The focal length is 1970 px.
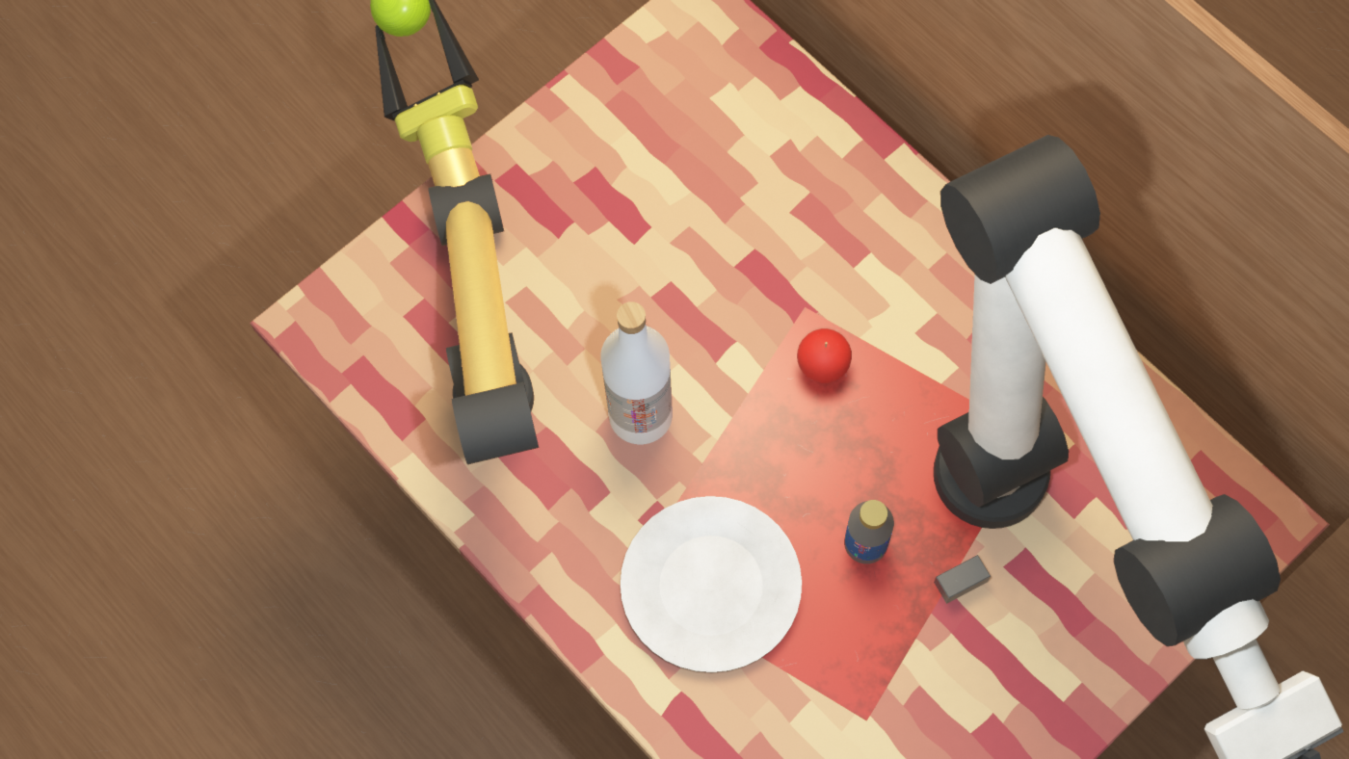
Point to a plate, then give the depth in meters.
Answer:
[710, 584], 2.257 meters

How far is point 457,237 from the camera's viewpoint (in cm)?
231.1

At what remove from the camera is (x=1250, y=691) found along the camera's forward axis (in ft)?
5.87

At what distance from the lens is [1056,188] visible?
1.78 meters

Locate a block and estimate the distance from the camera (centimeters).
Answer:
[962, 579], 223.1 centimeters

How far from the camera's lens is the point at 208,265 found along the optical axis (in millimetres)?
3109

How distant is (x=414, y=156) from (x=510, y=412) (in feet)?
3.98

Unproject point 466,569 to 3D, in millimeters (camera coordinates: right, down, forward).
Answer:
(-308, 283, 2921)

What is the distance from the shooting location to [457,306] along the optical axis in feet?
7.30

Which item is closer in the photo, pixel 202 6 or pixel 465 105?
pixel 465 105

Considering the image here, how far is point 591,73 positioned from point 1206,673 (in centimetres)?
124.4

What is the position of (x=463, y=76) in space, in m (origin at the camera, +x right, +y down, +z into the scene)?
(-0.256, -0.369, 2.393)

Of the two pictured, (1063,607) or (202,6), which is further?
(202,6)

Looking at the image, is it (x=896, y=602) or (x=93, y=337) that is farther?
(x=93, y=337)

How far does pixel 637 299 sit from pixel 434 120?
328mm

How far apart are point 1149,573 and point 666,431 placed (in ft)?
2.40

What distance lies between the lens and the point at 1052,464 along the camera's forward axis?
2.18 meters

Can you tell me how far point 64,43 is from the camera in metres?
3.26

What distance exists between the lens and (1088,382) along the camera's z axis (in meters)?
1.78
